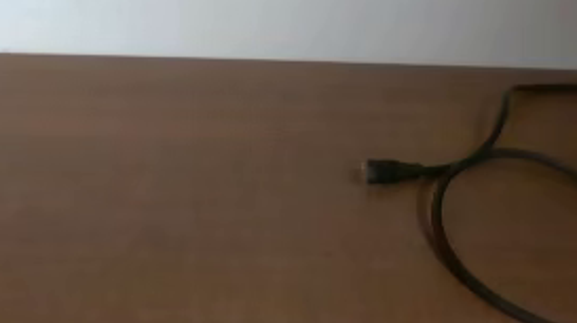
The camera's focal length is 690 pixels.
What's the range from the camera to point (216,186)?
0.448 m
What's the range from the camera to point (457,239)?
0.431 m
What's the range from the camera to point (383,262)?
0.404 m
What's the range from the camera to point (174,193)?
0.435 m
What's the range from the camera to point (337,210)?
0.441 m
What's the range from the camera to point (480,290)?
0.390 m
